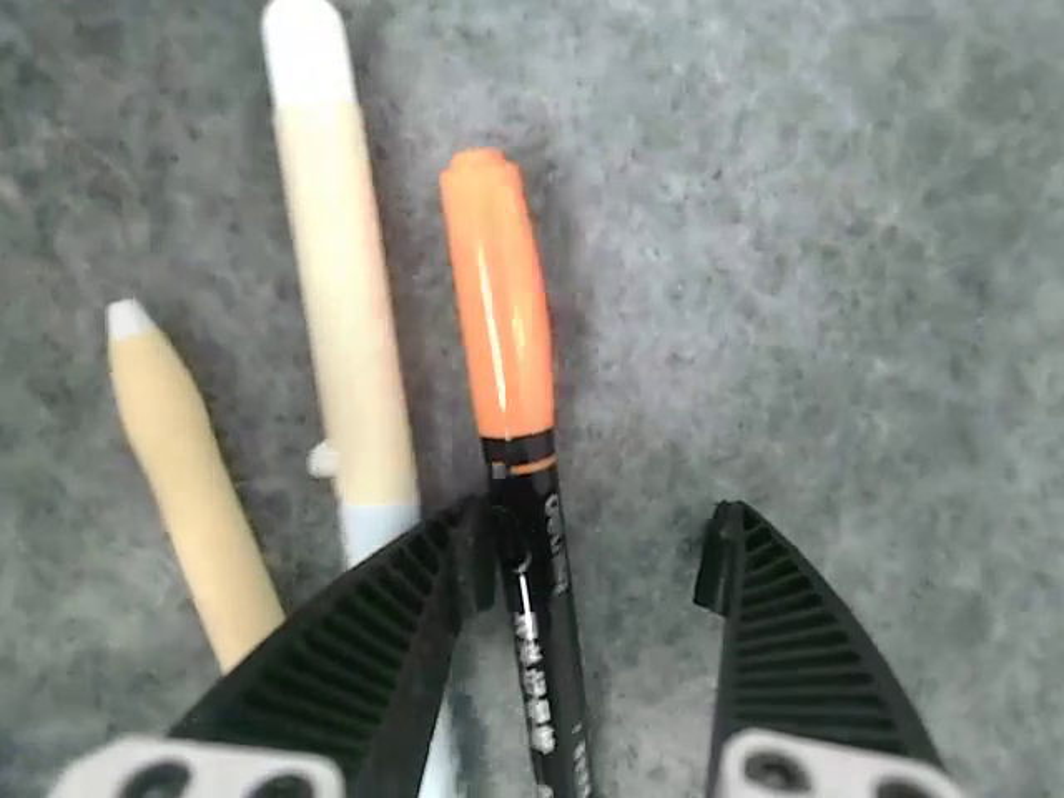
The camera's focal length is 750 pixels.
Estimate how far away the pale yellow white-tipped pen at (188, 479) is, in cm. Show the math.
Actual size ~ 1.1 cm
Edges: (154, 494), (225, 465)
Size in the image = sqrt((225 - 154)**2 + (494 - 465)**2) = 77 px
Distance from the camera = focal length * actual size / size in the image = 750 * 1.1 / 77 = 10.7 cm
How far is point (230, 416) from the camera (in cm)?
11.9
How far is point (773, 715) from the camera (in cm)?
8.3
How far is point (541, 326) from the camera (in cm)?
11.1
